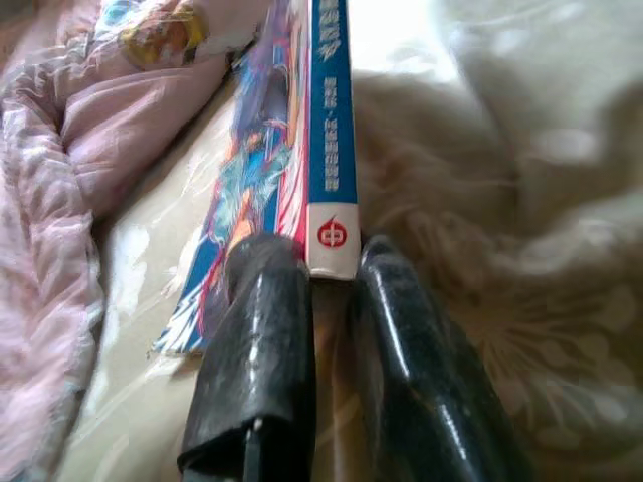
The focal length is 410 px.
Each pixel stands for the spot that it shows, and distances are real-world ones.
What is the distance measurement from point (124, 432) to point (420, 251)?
0.575 ft

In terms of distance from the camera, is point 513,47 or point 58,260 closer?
point 513,47

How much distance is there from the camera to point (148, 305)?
0.833 ft

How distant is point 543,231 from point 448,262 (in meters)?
0.033

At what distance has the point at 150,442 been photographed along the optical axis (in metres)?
0.194

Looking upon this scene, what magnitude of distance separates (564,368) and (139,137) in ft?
1.118

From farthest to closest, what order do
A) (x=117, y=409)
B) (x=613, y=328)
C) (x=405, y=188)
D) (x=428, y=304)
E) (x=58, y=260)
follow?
(x=58, y=260)
(x=117, y=409)
(x=405, y=188)
(x=613, y=328)
(x=428, y=304)

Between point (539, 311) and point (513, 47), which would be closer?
point (539, 311)

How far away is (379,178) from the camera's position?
176 mm

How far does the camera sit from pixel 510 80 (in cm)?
17.2

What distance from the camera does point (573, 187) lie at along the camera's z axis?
0.435ft

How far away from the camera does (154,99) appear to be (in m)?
0.343

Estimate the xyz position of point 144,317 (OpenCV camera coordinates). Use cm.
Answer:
(-10.7, 5.0, 25.0)

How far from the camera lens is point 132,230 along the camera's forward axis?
32.1 centimetres

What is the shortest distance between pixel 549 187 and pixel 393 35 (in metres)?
0.155

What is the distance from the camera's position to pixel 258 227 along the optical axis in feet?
0.524

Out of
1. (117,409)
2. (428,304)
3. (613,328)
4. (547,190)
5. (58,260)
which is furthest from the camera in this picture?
(58,260)

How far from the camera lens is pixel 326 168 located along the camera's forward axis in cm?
9.0

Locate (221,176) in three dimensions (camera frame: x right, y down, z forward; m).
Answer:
(-0.066, -0.043, 0.280)

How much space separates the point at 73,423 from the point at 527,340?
23.8 cm

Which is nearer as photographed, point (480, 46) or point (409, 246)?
point (409, 246)

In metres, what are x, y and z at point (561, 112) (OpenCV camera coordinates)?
(0.093, -0.047, 0.149)
